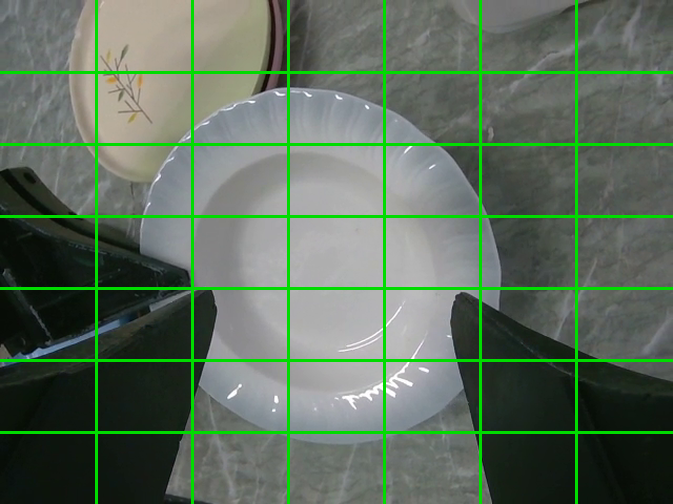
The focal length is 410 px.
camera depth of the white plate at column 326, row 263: 264 mm
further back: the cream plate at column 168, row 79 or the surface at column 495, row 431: the cream plate at column 168, row 79
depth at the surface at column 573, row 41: 244 mm
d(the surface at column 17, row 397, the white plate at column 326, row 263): 206 mm
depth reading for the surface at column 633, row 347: 232 mm
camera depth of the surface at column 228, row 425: 357 mm
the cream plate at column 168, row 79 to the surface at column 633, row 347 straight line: 376 mm
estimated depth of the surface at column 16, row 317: 223 mm
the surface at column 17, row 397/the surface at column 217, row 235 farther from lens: the surface at column 217, row 235
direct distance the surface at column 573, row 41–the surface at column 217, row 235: 245 mm
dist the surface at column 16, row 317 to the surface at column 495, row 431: 248 mm
